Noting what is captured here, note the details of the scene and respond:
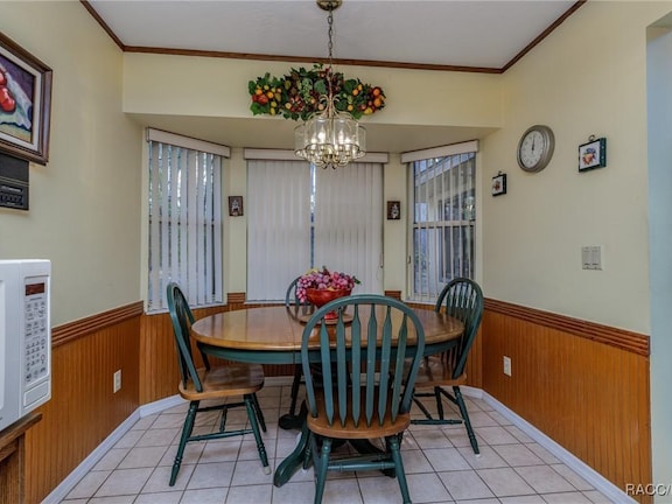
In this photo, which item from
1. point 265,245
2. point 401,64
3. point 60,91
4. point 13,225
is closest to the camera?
point 13,225

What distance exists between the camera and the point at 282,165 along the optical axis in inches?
126

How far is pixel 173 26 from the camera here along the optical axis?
2135 mm

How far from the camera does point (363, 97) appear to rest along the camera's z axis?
2412mm

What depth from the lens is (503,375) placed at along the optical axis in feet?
8.41

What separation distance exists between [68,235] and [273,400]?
1.82 m

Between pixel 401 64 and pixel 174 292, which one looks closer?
pixel 174 292

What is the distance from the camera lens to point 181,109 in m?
2.40

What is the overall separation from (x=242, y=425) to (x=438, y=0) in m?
2.80

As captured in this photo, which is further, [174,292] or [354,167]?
[354,167]

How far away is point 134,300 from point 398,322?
1.82 metres

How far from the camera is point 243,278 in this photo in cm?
316

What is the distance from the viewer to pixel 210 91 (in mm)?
2423

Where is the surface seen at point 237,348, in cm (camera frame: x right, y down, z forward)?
(-43, 42, 155)

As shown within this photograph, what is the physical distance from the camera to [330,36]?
223cm

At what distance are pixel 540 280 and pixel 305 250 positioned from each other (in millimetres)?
1872

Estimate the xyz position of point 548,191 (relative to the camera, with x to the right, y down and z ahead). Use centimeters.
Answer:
(128, -36, 214)

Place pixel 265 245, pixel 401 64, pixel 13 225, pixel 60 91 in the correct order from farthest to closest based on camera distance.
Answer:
pixel 265 245 > pixel 401 64 > pixel 60 91 > pixel 13 225

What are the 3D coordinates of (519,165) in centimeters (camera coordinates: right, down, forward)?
(123, -58, 239)

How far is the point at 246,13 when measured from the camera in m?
2.03

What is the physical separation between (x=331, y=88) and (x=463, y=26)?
2.82 feet

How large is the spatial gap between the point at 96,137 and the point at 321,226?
5.82 ft

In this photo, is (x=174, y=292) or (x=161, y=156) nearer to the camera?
(x=174, y=292)
